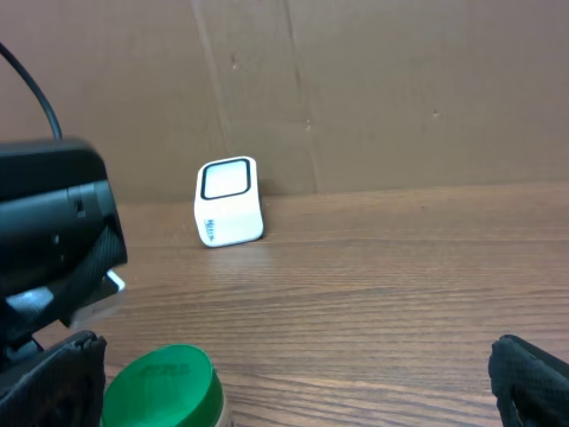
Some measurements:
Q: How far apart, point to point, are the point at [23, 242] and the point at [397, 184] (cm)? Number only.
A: 52.8
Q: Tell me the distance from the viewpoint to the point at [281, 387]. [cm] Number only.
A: 31.1
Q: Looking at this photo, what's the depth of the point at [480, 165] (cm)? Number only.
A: 55.6
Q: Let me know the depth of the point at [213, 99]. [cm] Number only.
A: 63.2
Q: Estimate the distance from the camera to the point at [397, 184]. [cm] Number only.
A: 60.6
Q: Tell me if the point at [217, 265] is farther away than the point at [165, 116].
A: no
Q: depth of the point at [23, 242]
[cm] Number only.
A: 17.0
